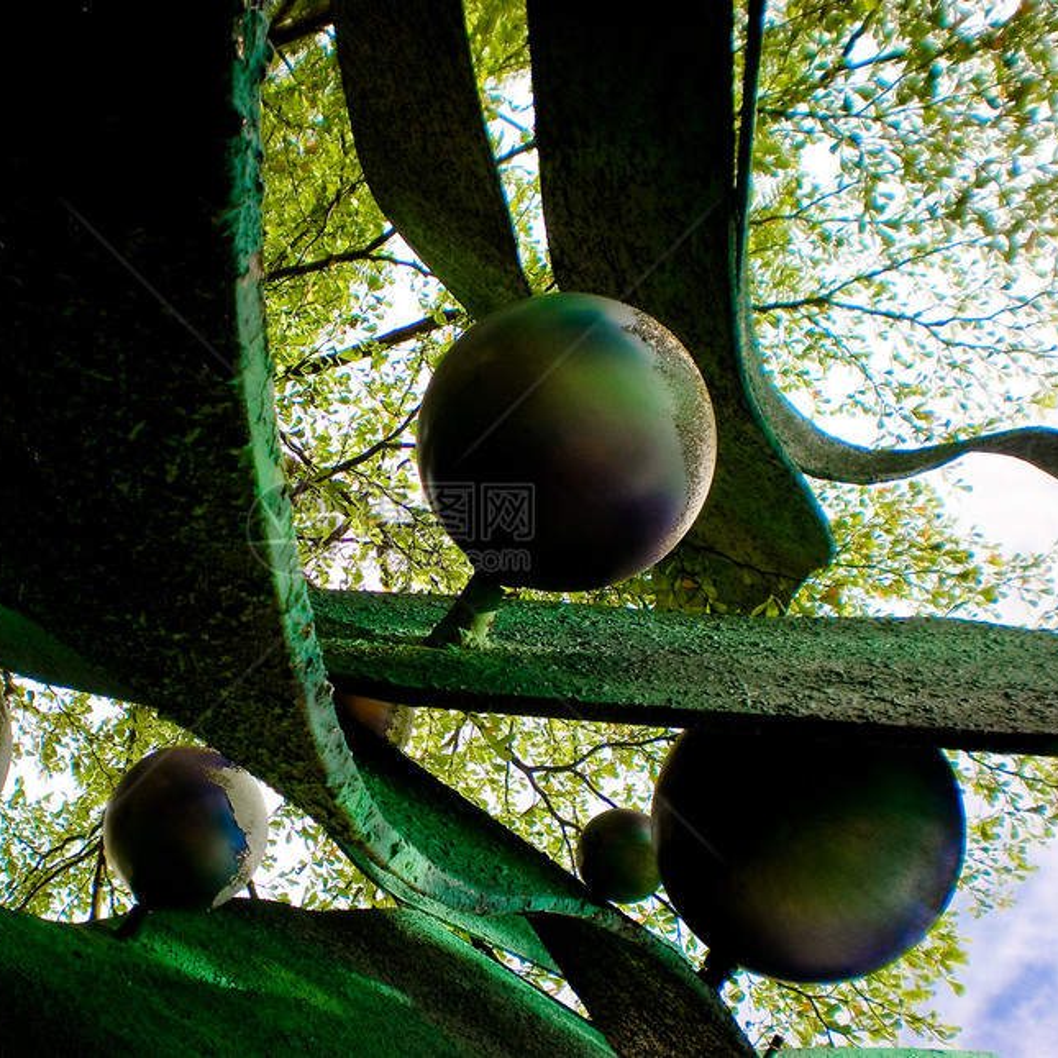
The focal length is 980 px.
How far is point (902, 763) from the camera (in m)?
0.954
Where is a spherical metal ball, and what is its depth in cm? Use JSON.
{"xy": [806, 848], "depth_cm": 94.6}
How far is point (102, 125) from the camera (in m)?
0.588
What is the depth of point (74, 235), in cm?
62.5
